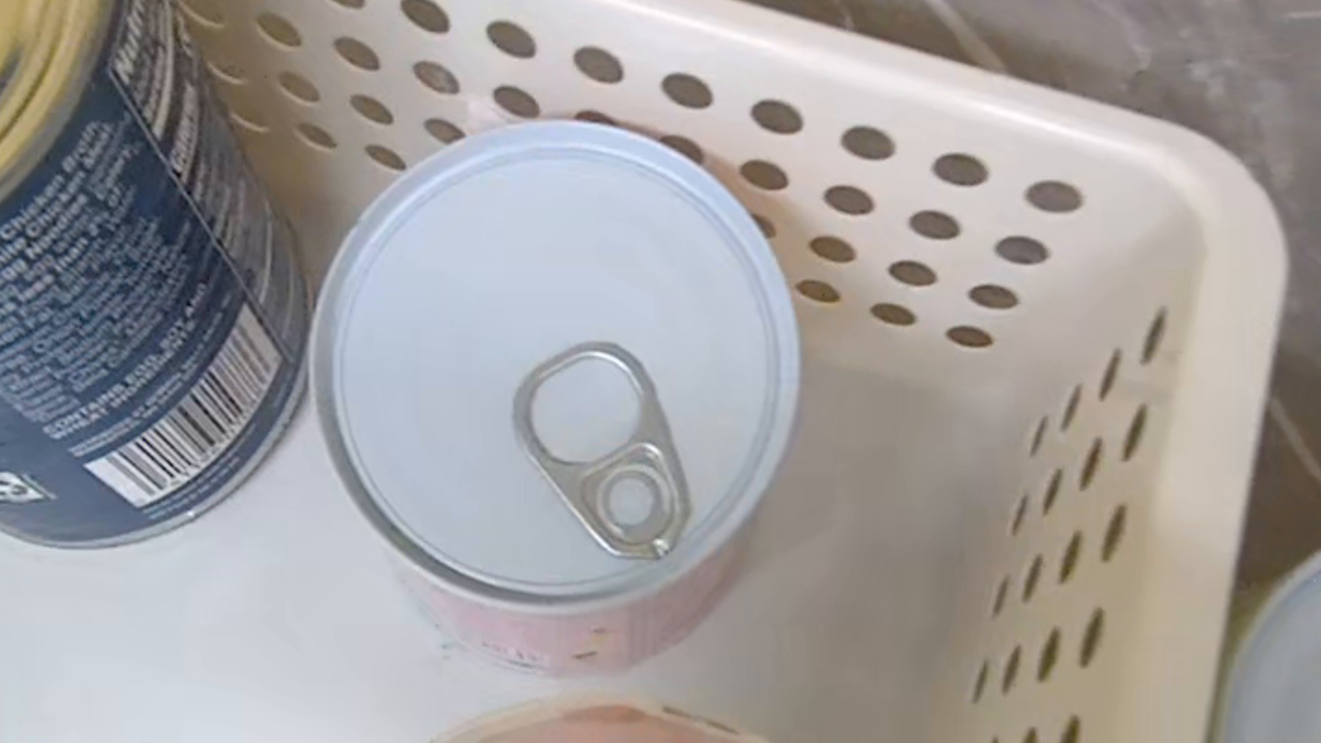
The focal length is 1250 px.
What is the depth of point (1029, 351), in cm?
22.9
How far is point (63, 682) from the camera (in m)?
0.242
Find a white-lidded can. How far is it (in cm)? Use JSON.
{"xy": [558, 325], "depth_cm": 19.7}
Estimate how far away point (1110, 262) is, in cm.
19.7
